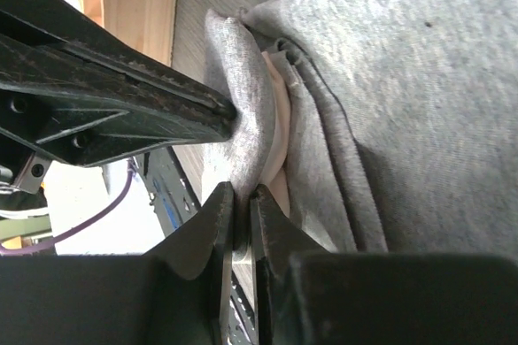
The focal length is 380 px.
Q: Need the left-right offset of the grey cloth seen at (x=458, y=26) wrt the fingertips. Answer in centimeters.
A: right by 5.1
